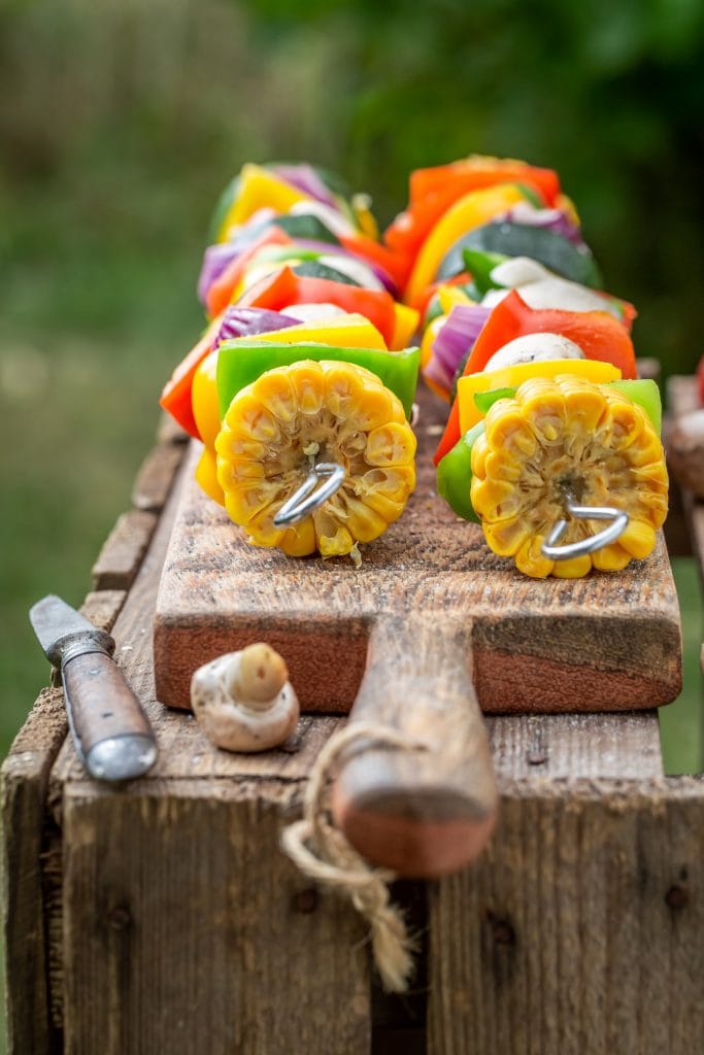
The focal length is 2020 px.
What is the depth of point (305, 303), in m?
0.636
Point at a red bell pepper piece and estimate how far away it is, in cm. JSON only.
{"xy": [543, 319], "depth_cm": 61.0}
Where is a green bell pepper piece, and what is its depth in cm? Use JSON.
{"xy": [274, 355], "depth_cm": 56.3}
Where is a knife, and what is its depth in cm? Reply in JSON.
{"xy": [95, 693], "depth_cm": 52.2}
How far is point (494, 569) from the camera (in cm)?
55.8
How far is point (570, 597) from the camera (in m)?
0.535
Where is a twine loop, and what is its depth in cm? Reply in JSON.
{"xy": [348, 863], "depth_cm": 47.0}
